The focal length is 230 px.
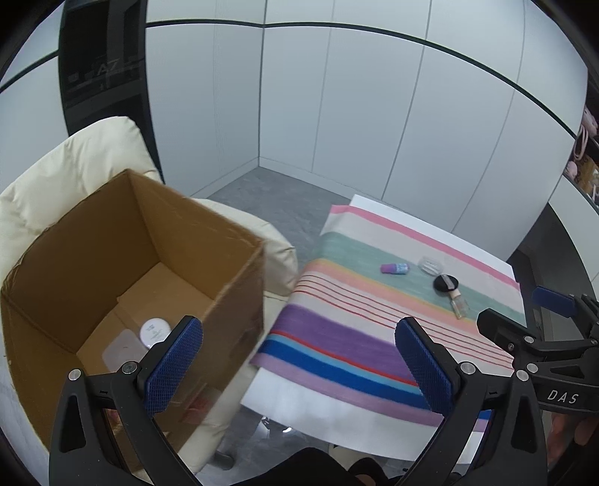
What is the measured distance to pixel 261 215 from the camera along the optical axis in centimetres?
119.6

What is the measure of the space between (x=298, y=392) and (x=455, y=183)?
1.178 meters

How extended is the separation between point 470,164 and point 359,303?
1.017m

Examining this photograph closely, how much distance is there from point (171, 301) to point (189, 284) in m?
0.050

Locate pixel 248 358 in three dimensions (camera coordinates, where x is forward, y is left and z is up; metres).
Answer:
(0.330, 0.077, -0.168)

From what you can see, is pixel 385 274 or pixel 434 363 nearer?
pixel 434 363

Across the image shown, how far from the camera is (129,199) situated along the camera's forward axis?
288 millimetres

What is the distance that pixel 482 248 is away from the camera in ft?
3.379

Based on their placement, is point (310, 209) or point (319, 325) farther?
point (310, 209)

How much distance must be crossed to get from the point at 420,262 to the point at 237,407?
0.432 metres

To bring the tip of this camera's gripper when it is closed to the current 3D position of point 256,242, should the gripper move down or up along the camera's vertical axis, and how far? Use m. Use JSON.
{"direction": "up", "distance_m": 0.043}

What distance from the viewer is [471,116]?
2.244 ft

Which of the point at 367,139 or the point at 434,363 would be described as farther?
the point at 367,139

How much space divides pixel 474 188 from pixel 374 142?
22.96 inches

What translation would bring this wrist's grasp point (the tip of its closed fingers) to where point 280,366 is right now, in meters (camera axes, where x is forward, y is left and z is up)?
(0.151, 0.022, -0.119)

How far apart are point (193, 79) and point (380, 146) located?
0.993m

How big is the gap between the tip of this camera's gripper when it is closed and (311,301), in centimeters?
22.9

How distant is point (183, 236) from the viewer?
292 mm

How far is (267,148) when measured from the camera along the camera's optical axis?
1437 mm

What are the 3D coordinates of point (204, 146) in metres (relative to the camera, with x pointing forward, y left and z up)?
(1.065, 0.495, 0.562)

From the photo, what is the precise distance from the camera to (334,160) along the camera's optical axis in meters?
1.255

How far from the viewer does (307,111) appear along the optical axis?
1131mm

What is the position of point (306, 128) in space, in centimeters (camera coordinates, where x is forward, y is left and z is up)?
(120.3, -5.2, 71.7)

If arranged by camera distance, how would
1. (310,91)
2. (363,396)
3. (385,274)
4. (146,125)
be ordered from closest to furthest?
1. (363,396)
2. (385,274)
3. (146,125)
4. (310,91)

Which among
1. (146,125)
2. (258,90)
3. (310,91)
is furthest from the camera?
(258,90)

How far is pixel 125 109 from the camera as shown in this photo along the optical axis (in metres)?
0.573

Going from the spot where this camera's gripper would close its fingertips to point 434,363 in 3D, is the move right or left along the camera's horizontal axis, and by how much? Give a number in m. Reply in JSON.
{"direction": "right", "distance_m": 0.051}
